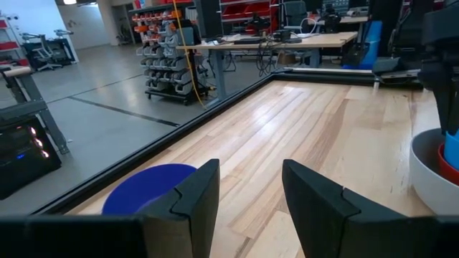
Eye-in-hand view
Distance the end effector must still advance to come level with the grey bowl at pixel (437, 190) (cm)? 9.6cm
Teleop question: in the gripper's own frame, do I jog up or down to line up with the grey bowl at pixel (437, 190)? down
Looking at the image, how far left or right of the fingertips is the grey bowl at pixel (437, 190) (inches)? right: 7.5in
